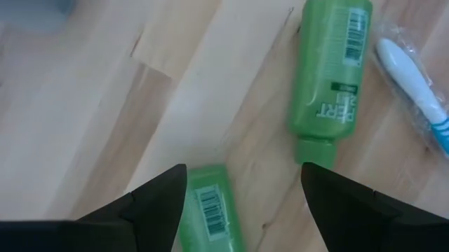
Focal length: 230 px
Give the fingertip-relative position of the toothbrush near (401, 67), gripper frame.
A. left 10 cm, down 4 cm, forward 5 cm
B. right 10 cm, down 4 cm, forward 5 cm
C. left 10 cm, up 4 cm, forward 5 cm
D. right 10 cm, up 4 cm, forward 5 cm
D
how far the green bottle near (334, 31) from gripper fingers
A. 5 cm
B. 9 cm
B
